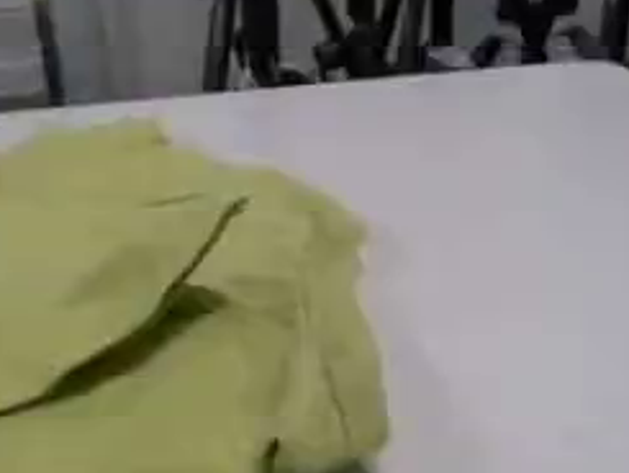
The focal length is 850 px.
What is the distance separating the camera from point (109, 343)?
0.302m

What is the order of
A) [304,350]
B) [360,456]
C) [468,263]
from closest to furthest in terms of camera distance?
[360,456] < [304,350] < [468,263]

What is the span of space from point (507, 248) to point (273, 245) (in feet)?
0.333

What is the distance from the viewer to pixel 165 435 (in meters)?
0.258

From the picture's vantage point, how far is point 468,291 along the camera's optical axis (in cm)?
34.0

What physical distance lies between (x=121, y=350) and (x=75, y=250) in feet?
0.270

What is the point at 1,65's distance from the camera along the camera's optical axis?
100.8 cm

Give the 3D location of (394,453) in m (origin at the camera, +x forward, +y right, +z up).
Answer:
(0.249, 0.023, -0.064)

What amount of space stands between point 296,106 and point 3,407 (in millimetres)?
357

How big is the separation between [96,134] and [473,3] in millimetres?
1016

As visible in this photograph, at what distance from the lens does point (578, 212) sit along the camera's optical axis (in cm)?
40.8

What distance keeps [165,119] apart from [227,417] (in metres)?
0.347

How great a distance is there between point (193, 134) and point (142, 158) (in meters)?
0.056

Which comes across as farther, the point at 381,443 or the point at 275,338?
the point at 275,338

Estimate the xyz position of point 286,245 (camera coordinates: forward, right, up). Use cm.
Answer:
(36.5, -1.3, -0.4)

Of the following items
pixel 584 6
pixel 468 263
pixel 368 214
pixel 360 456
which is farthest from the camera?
pixel 584 6

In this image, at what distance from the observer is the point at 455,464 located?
244 millimetres

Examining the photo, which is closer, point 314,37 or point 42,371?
point 42,371

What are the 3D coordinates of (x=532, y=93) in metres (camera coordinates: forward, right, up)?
(0.585, 0.143, 0.093)

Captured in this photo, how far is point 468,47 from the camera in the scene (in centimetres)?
137.0

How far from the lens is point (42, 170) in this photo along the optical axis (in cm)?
48.3

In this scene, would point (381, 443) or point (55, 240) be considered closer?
point (381, 443)

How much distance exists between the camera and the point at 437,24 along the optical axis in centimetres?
124.9
